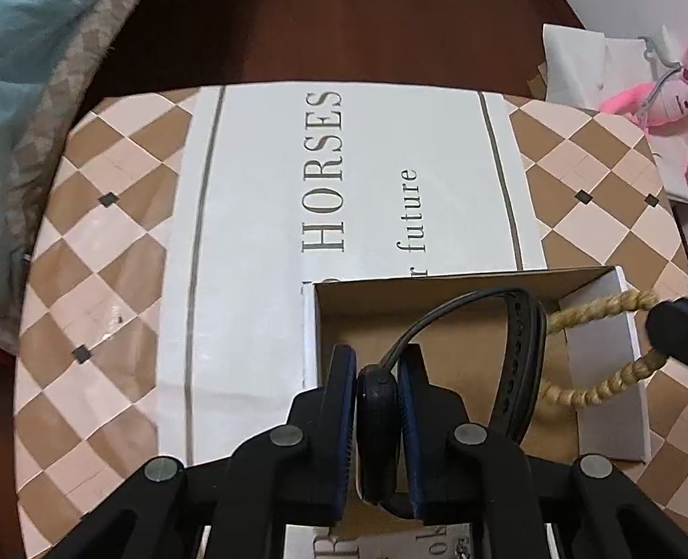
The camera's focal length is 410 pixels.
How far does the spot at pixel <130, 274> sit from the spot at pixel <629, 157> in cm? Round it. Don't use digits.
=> Forty-four centimetres.
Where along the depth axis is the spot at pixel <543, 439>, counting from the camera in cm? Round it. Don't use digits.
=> Twenty-three centimetres.
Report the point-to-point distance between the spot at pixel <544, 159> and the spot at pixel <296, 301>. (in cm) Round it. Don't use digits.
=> Twenty-three centimetres.
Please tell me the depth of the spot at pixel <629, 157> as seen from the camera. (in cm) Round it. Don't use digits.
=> Thirty-one centimetres.
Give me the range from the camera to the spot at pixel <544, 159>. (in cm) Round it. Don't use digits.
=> Thirty centimetres.
